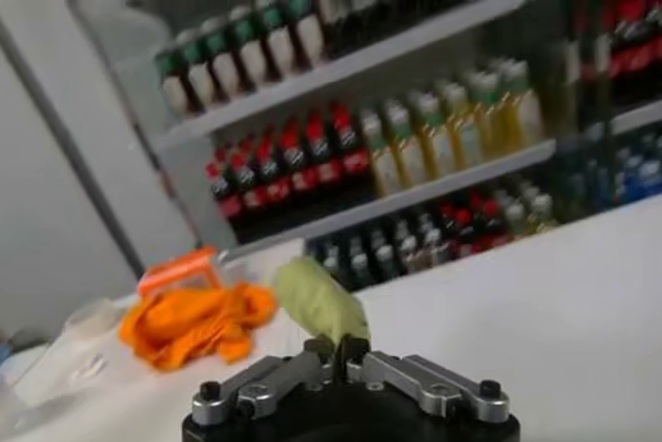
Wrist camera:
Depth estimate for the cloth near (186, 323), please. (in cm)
67.2 centimetres
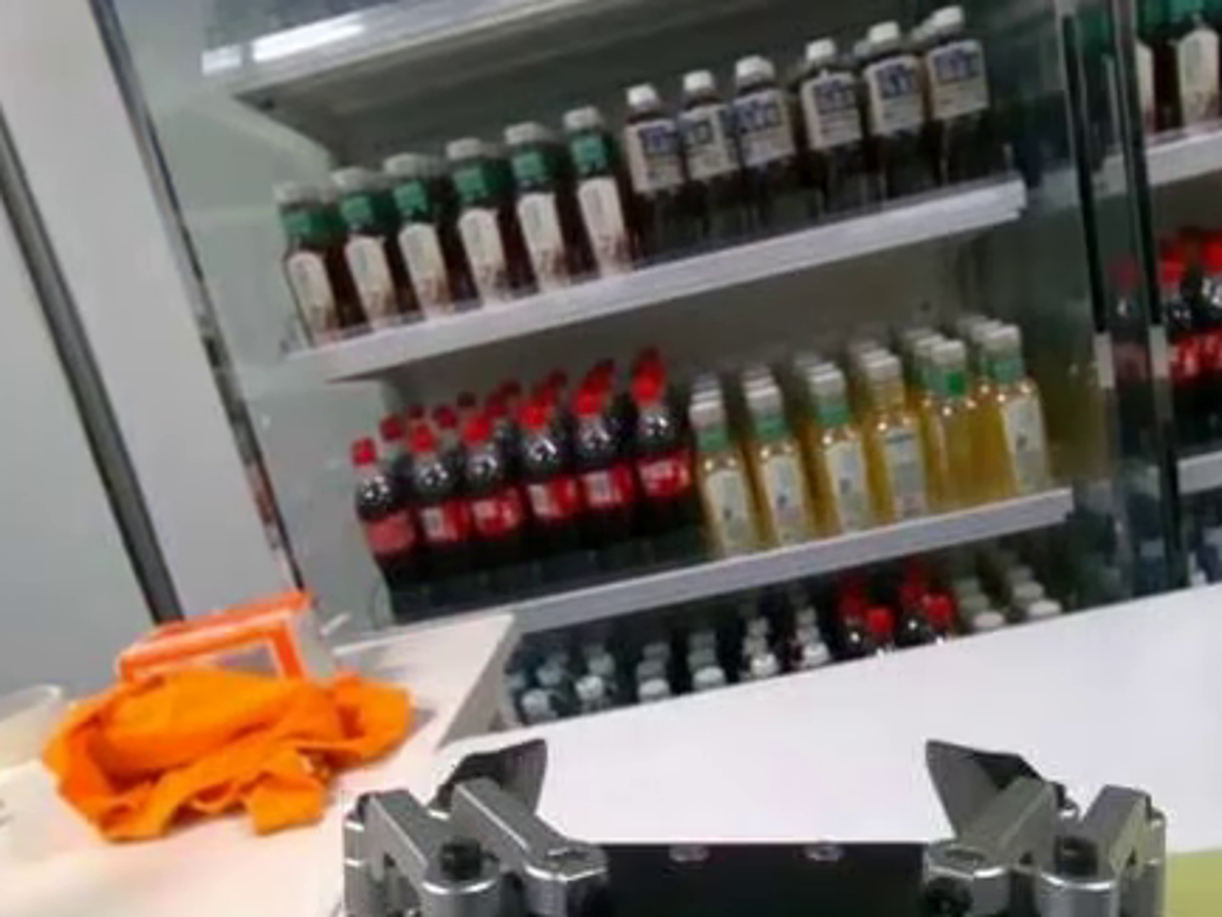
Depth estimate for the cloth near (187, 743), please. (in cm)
66.2 centimetres
